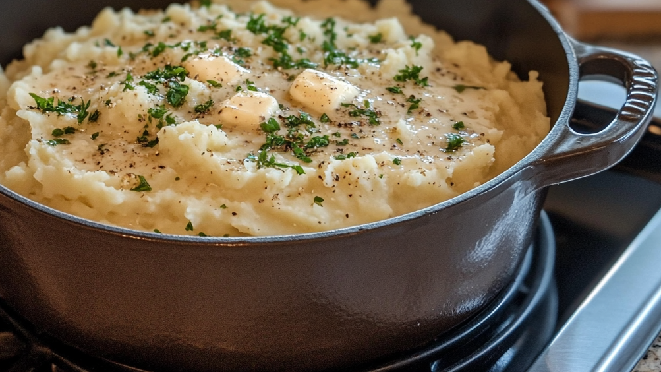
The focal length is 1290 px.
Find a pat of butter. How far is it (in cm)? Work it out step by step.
Location: (321, 90)
Opposite edges: (289, 87), (356, 95)
Span in pixels = sqrt((356 - 289)^2 + (95 - 87)^2) = 67 px
Actual span: about 2.9 cm
Depth = focal length * actual span / span in pixels = 1290 * 2.9 / 67 = 55.8 cm
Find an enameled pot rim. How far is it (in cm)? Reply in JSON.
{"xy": [392, 221], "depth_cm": 41.9}
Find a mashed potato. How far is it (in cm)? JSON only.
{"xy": [250, 117], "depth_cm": 53.5}
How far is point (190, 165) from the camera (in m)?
0.509
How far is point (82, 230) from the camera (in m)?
0.421
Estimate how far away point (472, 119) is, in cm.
54.6
